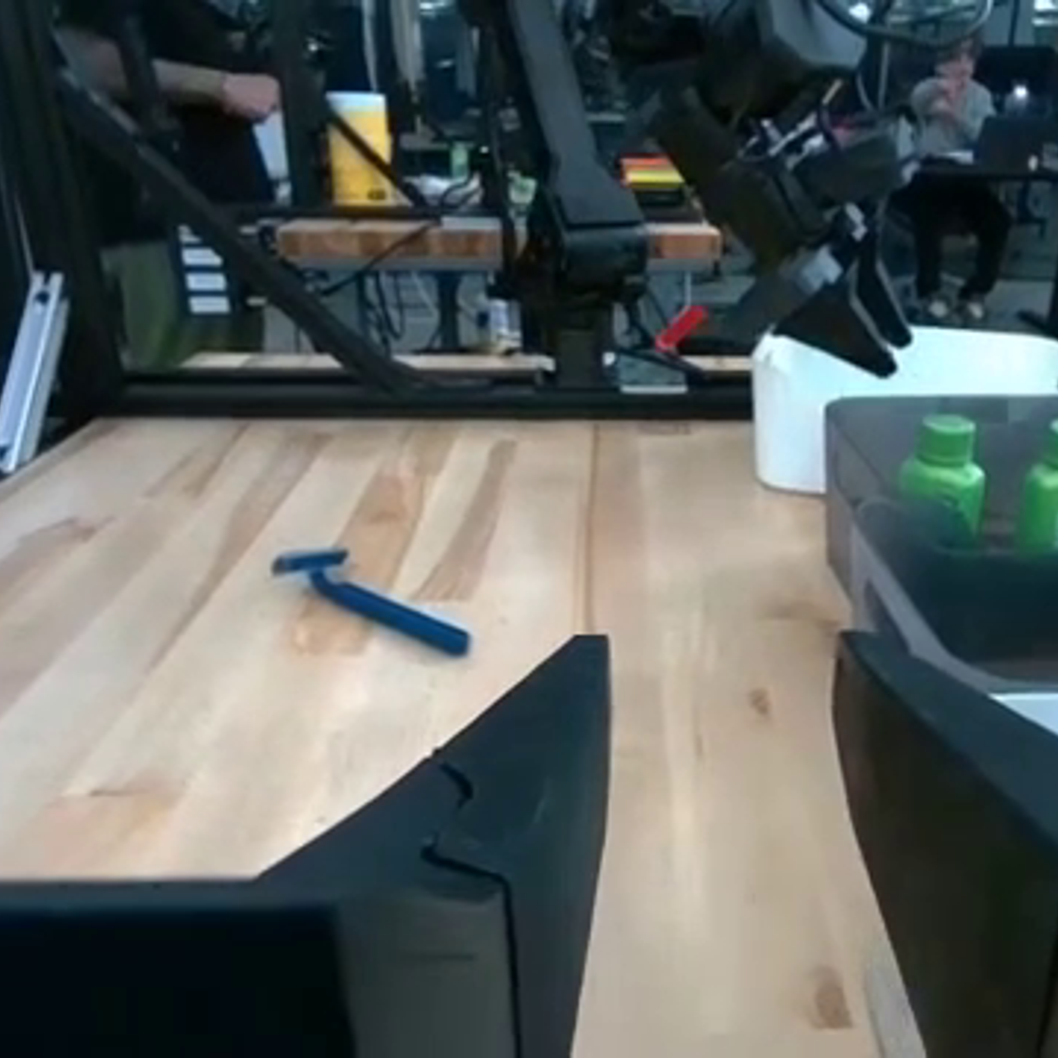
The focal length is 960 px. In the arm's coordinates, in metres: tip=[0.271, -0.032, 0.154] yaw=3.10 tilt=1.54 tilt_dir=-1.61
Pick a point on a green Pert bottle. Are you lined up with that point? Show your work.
Green Pert bottle: at (938, 474)
Spot straight below the gripper: below the image
Gap right in the image ≈ 0.113 m
Gap up in the image ≈ 0.298 m
Image right, in the arm's axes = (cos(yaw), sin(yaw)) = (cos(3.10), sin(3.10)) = (-0.999, 0.042)
Image up, in the arm's axes = (-sin(yaw), cos(yaw)) = (-0.042, -0.999)
Move = gap right × image right + gap up × image up = 0.113 × (-0.999, 0.042) + 0.298 × (-0.042, -0.999) = (-0.125, -0.293) m
Target = tip + move = (0.271, -0.032) + (-0.125, -0.293) = (0.146, -0.325) m
Distance to move = √((-0.125)² + (-0.293)²) = 0.319 m
Lined up (within 0.02 m)? 0.319 ≥ 0.02, so no
